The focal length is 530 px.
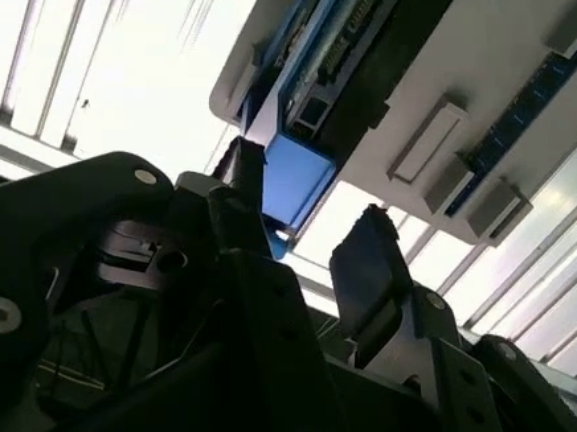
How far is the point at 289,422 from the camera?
64 mm

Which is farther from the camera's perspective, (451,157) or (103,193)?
(451,157)

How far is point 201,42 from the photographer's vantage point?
0.300m

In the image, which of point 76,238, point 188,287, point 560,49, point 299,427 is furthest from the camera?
point 560,49

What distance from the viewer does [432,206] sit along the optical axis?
0.329 m

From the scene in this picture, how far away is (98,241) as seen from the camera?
0.099 m

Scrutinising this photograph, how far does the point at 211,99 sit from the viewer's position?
0.311 m

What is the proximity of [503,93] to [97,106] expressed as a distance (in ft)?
0.793

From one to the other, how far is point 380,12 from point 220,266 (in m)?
0.092

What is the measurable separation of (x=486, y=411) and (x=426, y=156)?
25.0 centimetres

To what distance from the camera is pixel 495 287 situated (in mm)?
393

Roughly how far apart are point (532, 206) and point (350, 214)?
0.370ft

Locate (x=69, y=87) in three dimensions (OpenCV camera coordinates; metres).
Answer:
(-0.131, -0.077, 0.312)

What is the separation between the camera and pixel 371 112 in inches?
6.30

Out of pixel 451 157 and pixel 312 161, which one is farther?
pixel 451 157

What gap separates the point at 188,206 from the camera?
0.111 metres

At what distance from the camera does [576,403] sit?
460 millimetres

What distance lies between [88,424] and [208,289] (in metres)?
0.038

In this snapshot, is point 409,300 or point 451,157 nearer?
point 409,300

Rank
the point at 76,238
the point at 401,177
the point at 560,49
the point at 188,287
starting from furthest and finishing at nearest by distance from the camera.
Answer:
the point at 401,177
the point at 560,49
the point at 188,287
the point at 76,238

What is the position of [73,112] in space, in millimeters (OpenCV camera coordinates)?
(-132, -64, 320)

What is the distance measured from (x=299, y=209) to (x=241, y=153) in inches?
1.56

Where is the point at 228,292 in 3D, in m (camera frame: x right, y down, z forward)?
(-0.010, 0.013, 0.087)
